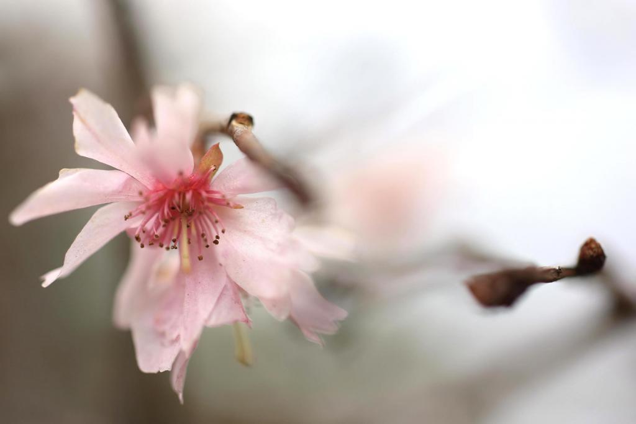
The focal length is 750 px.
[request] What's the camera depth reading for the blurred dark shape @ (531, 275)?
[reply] 2.8 in
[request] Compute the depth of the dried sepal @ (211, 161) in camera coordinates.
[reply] 3.1 in
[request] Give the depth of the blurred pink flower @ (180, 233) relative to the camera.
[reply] 3.2 in
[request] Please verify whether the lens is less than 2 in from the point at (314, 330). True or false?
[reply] False
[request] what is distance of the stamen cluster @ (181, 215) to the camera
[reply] 3.2 in
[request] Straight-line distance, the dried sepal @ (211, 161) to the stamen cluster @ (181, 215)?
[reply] 0.3 in
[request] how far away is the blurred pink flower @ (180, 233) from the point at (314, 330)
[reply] 0.7 in
